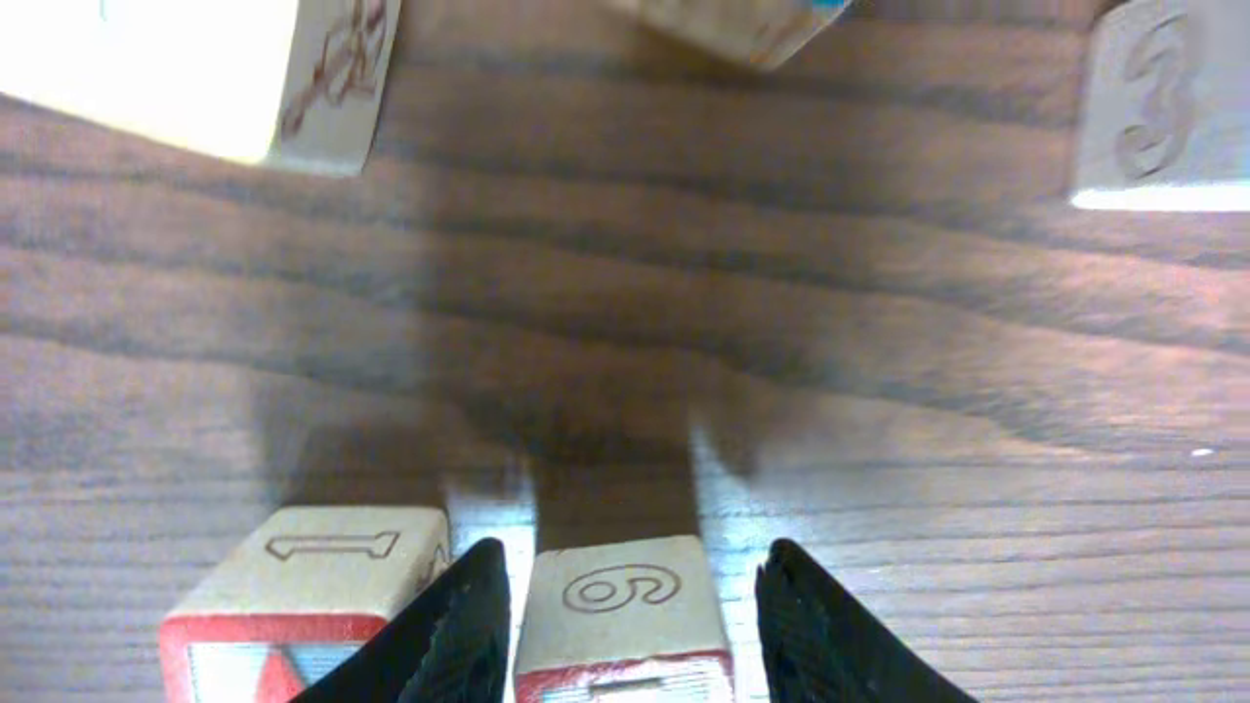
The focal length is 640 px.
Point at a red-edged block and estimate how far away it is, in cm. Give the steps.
Position in the image: (624, 606)
Opposite edges: (524, 619), (721, 619)
Apparent span = 721 - 524 = 197 px
Real span ≈ 2.8 cm
Distance from the camera = focal length * real span / apparent span = 640 * 2.8 / 197 = 9.1 cm
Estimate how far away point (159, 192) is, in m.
0.095
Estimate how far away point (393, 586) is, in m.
0.086
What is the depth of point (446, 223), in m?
0.098
